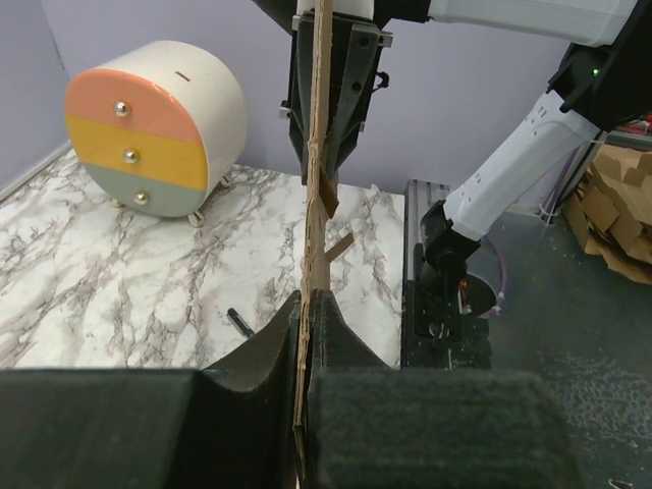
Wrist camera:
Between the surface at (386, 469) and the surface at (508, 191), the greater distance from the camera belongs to the surface at (508, 191).
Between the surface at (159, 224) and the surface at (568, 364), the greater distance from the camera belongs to the surface at (159, 224).
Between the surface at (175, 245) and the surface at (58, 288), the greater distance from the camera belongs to the surface at (175, 245).
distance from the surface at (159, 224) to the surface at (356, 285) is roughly 14.1 inches
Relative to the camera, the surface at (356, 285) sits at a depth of 25.4 inches.
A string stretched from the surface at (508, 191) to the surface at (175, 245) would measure 20.2 inches.
